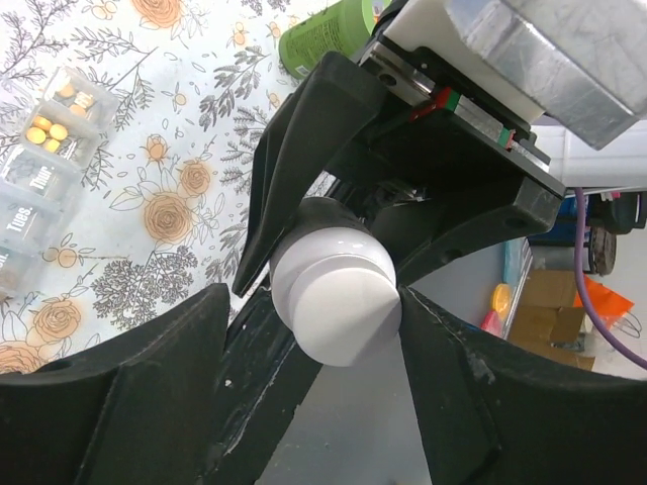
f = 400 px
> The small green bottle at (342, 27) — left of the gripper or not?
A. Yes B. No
B
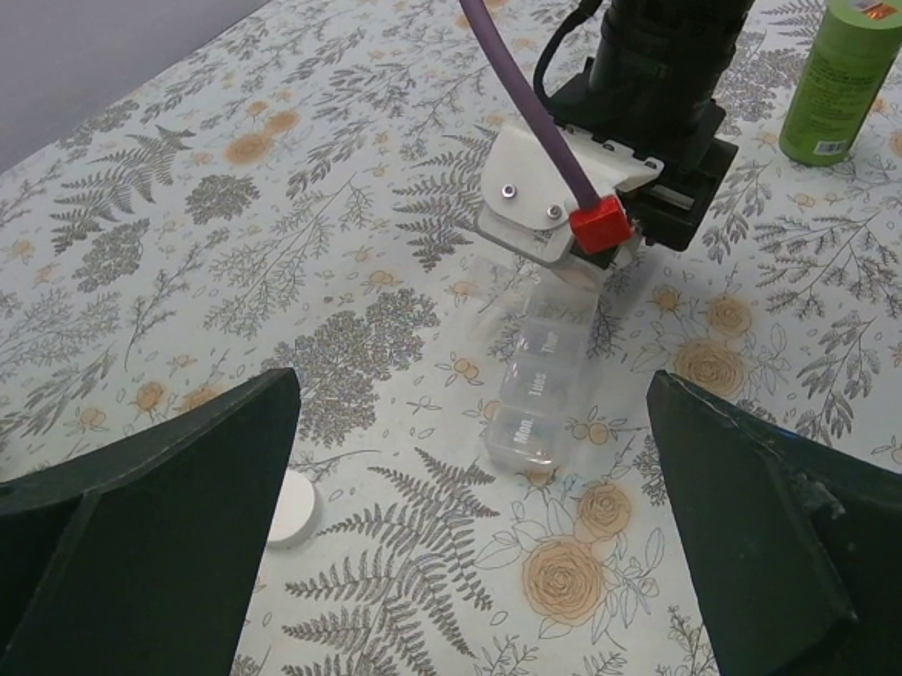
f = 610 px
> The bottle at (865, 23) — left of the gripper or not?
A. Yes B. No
B
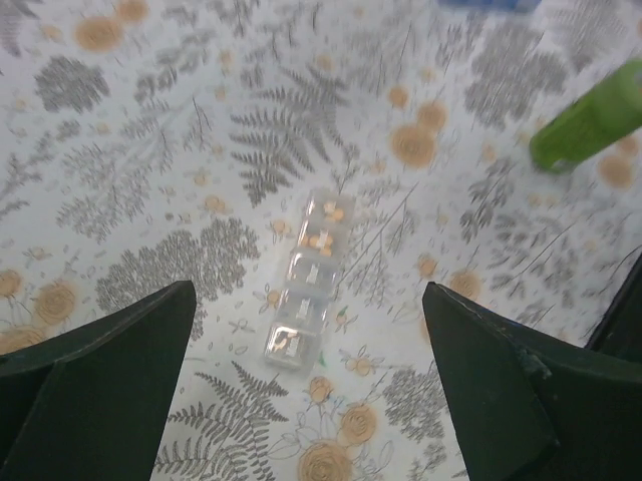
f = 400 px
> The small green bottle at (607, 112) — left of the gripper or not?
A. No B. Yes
A
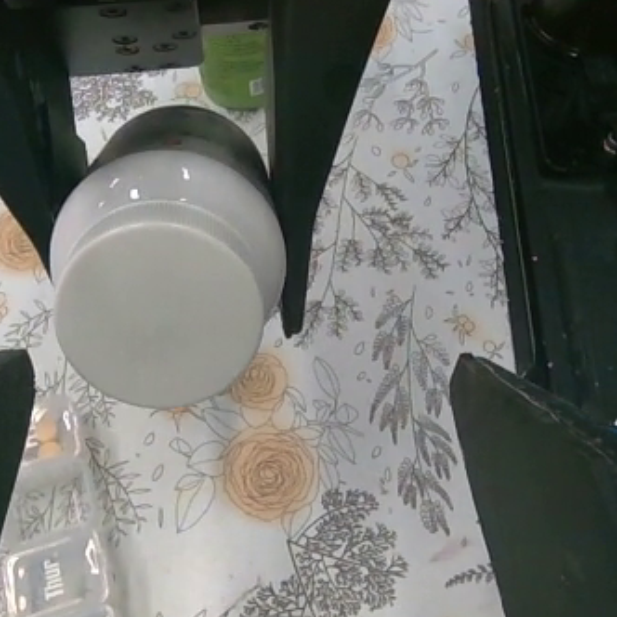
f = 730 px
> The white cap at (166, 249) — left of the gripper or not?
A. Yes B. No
A
